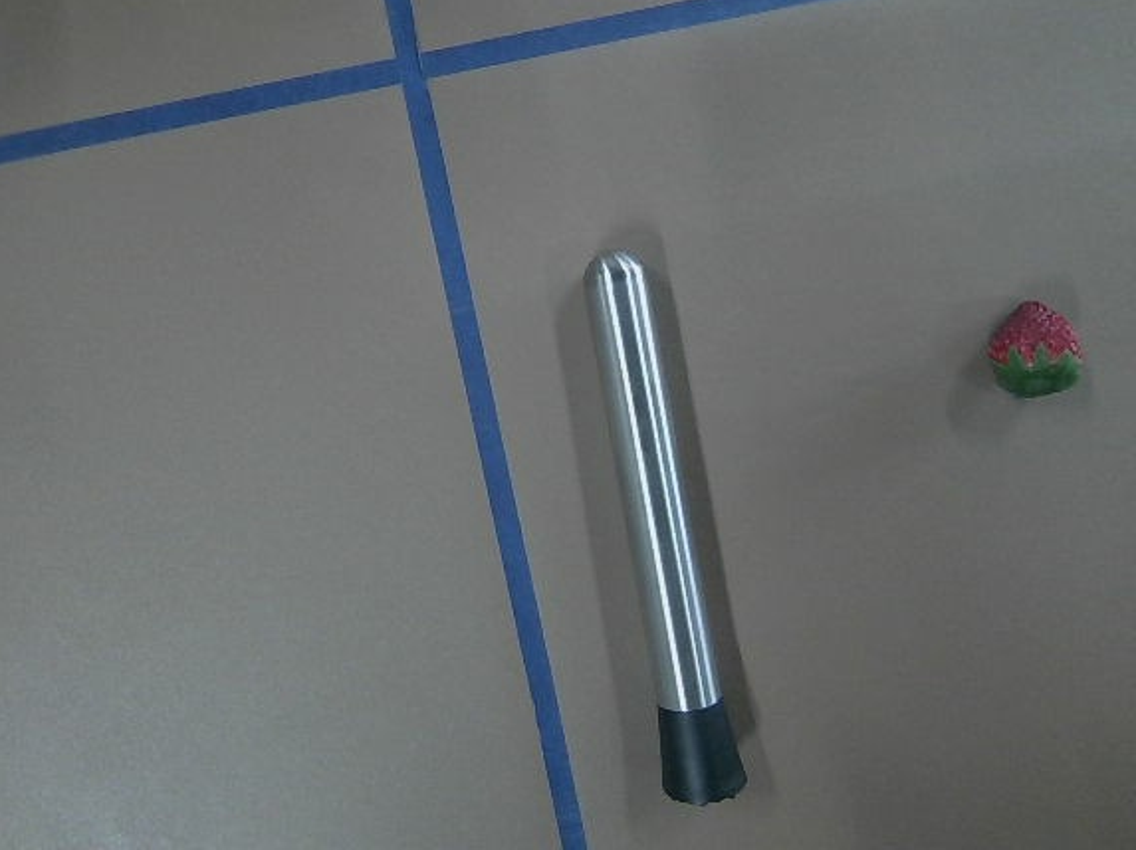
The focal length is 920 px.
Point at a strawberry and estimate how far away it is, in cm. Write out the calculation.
Pixel: (1037, 355)
Edges: (1004, 321), (1070, 387)
Size in pixels = √((1070 - 1004)² + (387 - 321)²) = 93 px
Real size ≈ 3.3 cm
Depth = focal length × real size / size in pixels = 920 × 3.3 / 93 = 32.6 cm
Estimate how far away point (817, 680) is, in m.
0.369
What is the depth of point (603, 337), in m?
0.345
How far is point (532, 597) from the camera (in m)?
0.362
